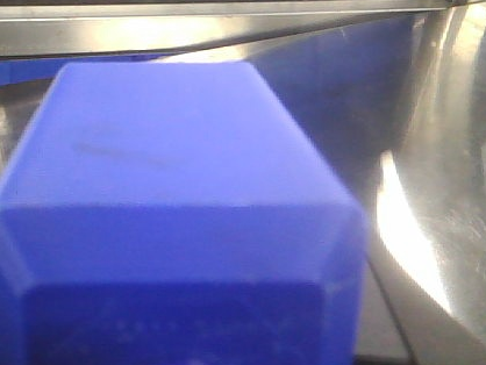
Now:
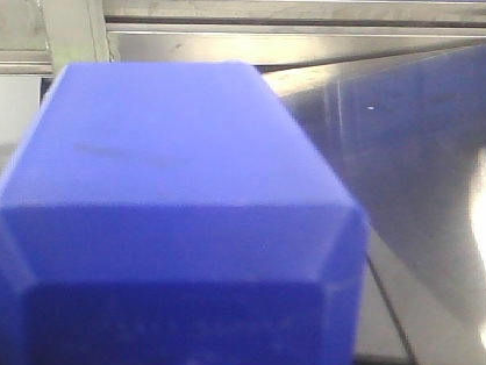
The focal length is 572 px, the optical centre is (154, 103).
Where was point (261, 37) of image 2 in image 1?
[152, 19]
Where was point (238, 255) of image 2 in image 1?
moved
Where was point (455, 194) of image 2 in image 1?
hidden
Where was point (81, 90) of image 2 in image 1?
moved
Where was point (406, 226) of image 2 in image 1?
hidden
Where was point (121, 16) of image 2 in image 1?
out of view
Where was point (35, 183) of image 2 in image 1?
on the gripper
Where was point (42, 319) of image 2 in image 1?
on the gripper
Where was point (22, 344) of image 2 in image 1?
on the gripper
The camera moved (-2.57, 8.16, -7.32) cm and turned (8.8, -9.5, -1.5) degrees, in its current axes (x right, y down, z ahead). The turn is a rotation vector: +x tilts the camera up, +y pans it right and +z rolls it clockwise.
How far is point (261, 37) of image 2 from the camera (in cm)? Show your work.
Same point in image 1: (152, 19)
Lens distortion: small
Corrected for the turn = (152, 19) rotated by (-8.8, 9.5, 1.5) degrees = (248, 108)
Parallax in y = 108 - 37 = 71 px
Pixels from centre = 108 - 103 = 5 px
Depth = (focal length * move down - pixels from centre * move ahead) / parallax = (572 * 8.16 - 5 * (-7.32)) / 71 = (4667.52 - (-36.6)) / 71 = 4704.12 / 71 = 66.3 cm
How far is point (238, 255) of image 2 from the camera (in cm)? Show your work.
Same point in image 1: it moved, so can't triangulate
Depth by eye: about 6.6 cm
